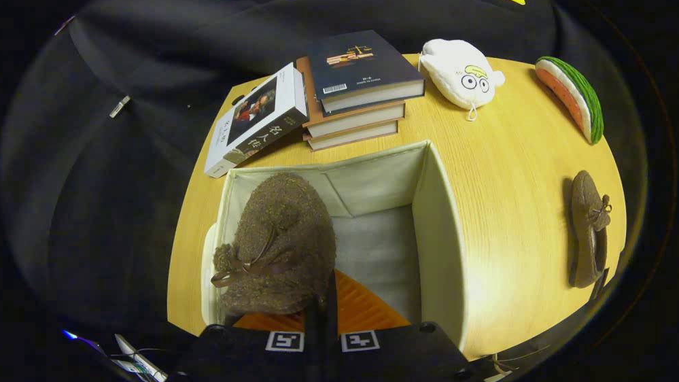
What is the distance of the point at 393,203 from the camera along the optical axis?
0.293 meters

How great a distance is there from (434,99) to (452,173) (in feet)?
0.664

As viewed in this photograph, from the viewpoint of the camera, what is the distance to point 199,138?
2.655 ft

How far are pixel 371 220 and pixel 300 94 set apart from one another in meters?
0.258

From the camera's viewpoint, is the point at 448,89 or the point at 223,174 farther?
the point at 223,174

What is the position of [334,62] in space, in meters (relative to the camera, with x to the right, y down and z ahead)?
(-0.006, -0.264, 0.339)

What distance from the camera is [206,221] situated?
1.379 ft

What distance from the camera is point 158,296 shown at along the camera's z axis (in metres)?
0.567

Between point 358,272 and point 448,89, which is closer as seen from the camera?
point 358,272

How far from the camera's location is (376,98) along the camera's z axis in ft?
1.009

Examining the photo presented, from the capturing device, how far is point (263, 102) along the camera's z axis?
0.366 m

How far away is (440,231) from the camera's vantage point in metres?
0.173

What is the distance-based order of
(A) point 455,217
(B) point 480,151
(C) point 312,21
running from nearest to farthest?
(A) point 455,217 → (B) point 480,151 → (C) point 312,21

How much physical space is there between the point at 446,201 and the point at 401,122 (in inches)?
12.02

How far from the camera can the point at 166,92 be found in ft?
1.894

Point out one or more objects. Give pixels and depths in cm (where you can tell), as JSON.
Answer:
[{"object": "open box", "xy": [440, 222], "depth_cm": 16.9}, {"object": "fuzzy brown shoe", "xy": [278, 244]}]

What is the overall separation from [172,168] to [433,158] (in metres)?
0.989

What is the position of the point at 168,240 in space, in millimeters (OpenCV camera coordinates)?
(-691, 244, 698)
